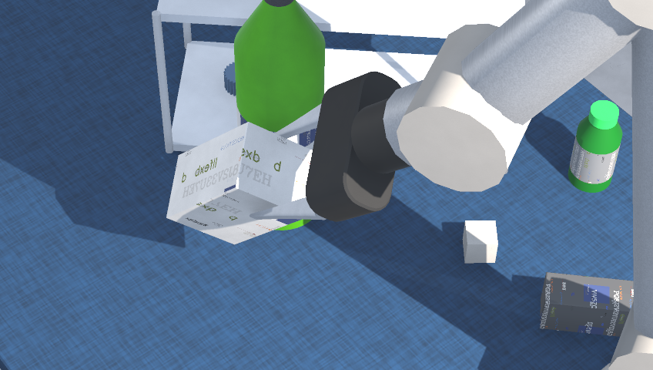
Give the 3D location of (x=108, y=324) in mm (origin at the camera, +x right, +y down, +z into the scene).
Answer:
(-219, 141, 1501)

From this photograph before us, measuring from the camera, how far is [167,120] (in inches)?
63.39

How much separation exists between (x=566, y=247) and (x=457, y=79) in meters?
0.490

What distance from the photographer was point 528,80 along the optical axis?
3.594ft

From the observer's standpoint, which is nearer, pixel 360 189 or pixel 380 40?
pixel 360 189

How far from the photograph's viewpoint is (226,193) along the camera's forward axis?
1.371 meters

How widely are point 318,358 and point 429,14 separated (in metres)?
0.363

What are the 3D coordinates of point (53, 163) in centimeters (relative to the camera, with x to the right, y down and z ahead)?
(-30.0, -2.4, 163.9)

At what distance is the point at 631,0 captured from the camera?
3.308ft

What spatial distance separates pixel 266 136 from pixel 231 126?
0.913ft

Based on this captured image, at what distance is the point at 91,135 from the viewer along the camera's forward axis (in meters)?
1.667

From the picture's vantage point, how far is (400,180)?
163.1cm

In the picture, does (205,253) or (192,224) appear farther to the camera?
(205,253)

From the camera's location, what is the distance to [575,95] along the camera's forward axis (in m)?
1.718

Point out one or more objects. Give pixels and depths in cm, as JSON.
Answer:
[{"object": "box", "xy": [238, 183], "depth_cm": 135.8}]

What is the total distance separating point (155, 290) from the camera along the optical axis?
1.530 m

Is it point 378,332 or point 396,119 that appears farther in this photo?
point 378,332

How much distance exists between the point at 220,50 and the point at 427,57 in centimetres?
24.2
